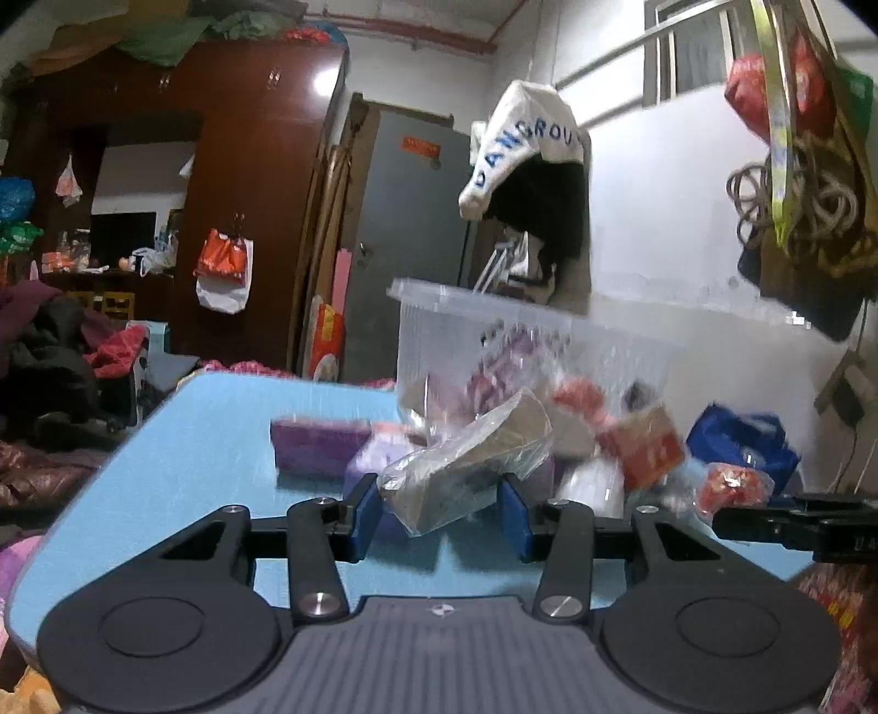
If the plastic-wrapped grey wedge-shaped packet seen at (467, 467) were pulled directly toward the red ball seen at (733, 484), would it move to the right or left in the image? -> right
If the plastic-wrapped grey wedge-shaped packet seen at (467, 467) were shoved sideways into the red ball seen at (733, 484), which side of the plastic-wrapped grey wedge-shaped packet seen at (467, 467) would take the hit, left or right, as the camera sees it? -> right
